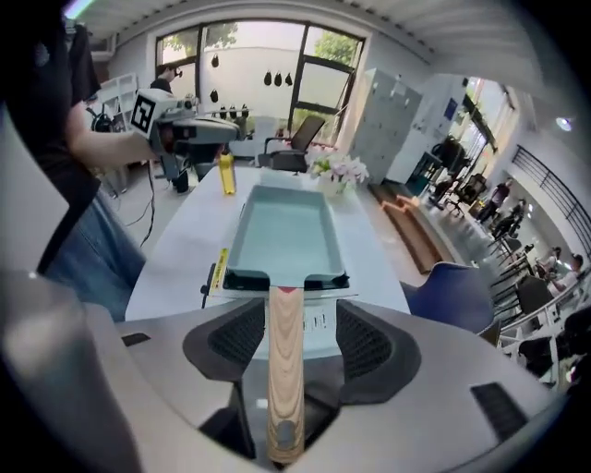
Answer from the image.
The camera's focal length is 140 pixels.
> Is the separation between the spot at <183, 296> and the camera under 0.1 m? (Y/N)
N
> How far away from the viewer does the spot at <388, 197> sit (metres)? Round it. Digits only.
2.09
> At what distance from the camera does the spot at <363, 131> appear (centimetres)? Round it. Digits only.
171
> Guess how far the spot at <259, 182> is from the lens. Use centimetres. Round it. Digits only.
55
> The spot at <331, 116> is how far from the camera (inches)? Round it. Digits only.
84
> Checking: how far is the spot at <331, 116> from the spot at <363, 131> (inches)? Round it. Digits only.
33
